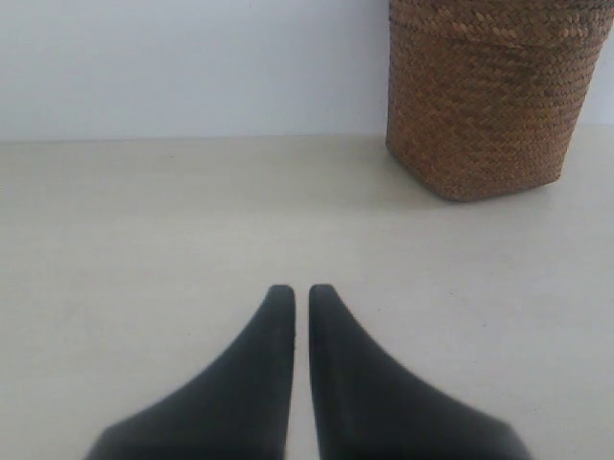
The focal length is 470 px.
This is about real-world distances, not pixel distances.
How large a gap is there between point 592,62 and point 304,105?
1.139 feet

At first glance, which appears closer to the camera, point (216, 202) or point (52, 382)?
point (52, 382)

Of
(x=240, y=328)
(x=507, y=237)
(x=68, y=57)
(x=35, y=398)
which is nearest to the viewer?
(x=35, y=398)

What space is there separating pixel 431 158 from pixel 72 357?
398mm

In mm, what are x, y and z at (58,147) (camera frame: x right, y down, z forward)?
(-332, -83, 641)

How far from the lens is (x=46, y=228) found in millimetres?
476

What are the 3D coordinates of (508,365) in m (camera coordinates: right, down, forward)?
(0.146, 0.113, 0.343)

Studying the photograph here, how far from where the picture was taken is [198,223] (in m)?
0.490

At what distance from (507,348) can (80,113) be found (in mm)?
584

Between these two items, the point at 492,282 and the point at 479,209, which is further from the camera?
the point at 479,209

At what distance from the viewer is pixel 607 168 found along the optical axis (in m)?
0.611

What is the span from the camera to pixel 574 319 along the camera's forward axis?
1.255 ft

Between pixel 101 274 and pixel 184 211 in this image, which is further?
pixel 184 211

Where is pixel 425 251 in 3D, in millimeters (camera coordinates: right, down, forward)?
(116, 41, 456)

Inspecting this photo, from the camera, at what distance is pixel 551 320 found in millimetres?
381

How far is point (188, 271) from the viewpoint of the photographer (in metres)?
0.424

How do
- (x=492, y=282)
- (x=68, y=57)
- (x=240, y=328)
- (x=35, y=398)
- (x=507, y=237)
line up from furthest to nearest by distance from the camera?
(x=68, y=57) > (x=507, y=237) > (x=492, y=282) > (x=240, y=328) > (x=35, y=398)

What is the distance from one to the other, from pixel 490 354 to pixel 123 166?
46.7 cm

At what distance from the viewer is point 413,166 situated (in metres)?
0.572

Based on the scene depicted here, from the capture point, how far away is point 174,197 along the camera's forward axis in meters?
0.532

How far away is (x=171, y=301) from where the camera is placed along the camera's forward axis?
39.2cm

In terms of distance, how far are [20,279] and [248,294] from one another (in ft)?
0.650

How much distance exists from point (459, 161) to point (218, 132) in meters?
0.340
